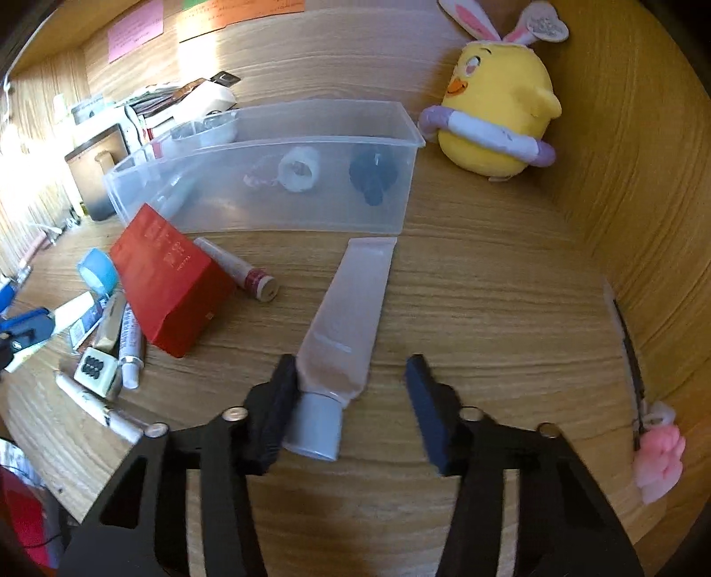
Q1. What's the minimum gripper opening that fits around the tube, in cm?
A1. about 3.3 cm

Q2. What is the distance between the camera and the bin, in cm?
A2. about 14.4 cm

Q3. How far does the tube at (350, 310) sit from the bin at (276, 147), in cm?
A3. about 10.7 cm

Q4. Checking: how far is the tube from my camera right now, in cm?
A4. about 14.4 cm

